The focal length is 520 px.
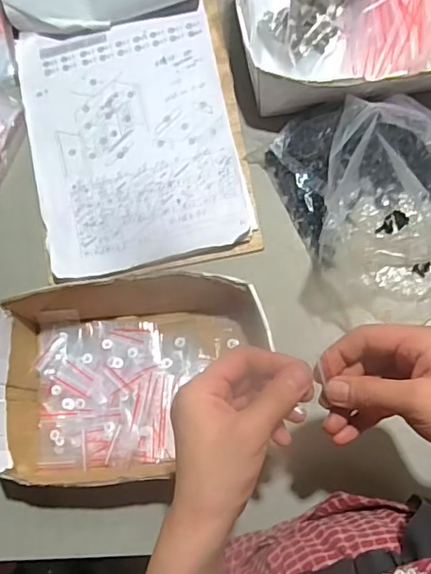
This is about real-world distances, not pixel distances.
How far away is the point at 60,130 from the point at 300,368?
40.6cm

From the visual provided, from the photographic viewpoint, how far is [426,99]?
0.577 m

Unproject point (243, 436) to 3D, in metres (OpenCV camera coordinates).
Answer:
(0.019, 0.094, 0.307)

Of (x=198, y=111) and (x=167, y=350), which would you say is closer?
(x=167, y=350)

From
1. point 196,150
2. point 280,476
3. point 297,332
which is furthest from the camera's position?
point 196,150

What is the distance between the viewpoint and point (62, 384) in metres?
0.518

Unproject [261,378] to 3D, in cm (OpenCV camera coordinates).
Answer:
(3.4, 6.7, 35.1)

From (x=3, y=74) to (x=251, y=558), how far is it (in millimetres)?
575

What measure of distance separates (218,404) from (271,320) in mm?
203

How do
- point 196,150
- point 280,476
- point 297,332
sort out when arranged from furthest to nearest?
point 196,150
point 297,332
point 280,476

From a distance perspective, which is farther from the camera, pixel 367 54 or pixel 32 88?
pixel 32 88

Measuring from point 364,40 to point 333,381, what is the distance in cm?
38.5

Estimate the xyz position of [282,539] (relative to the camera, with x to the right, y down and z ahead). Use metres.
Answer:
(0.052, 0.197, 0.368)

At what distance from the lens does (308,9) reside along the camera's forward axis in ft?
1.908

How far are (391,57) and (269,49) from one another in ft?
0.433

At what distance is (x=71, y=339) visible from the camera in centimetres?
53.8

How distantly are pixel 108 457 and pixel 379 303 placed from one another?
302mm

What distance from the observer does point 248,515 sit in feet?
1.506

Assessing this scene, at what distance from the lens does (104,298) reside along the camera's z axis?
513 millimetres

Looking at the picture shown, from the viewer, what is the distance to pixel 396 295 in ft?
1.646

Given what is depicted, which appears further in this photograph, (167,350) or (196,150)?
(196,150)

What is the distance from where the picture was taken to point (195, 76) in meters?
0.614

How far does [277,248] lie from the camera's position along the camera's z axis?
0.544m
